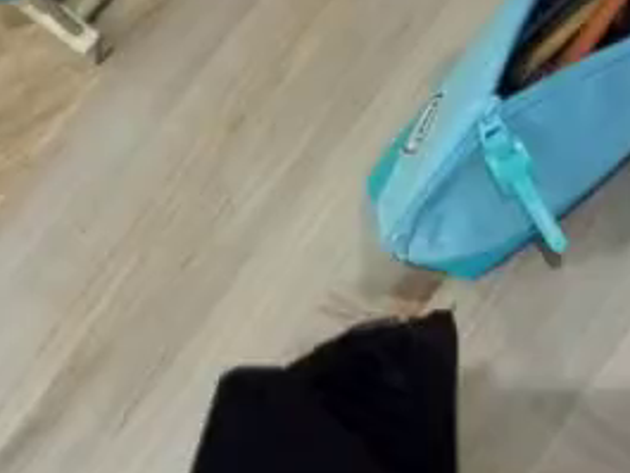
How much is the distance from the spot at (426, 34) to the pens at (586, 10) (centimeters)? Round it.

9

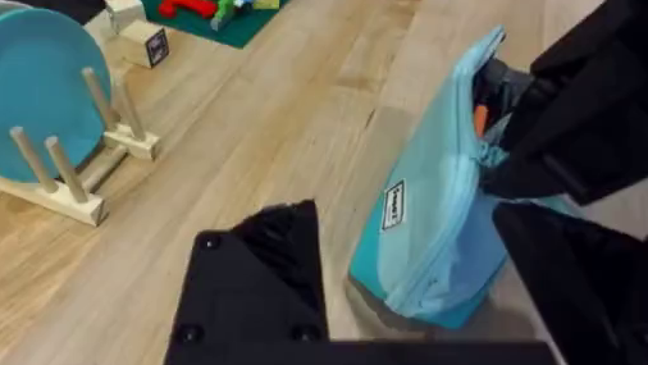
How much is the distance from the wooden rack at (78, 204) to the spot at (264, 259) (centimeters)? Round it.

23

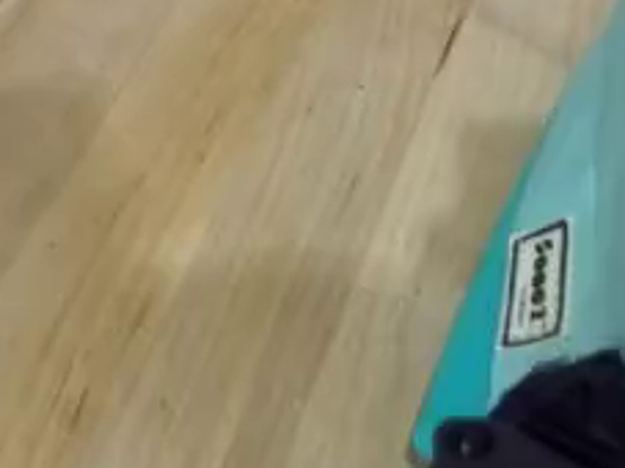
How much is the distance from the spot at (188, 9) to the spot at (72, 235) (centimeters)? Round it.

10

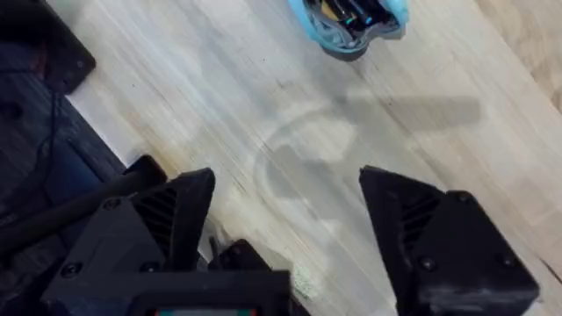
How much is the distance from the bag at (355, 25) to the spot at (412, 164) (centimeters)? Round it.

17

